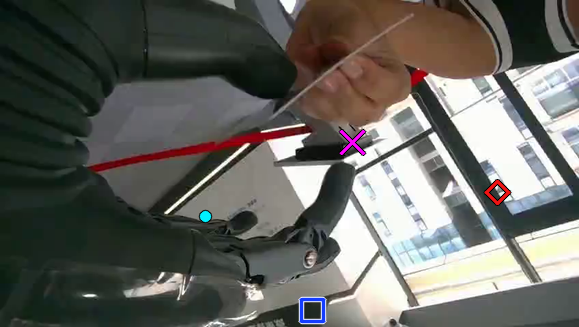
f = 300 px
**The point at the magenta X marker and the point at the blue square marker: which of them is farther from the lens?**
The point at the blue square marker.

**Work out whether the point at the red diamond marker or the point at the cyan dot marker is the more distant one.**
The point at the cyan dot marker.

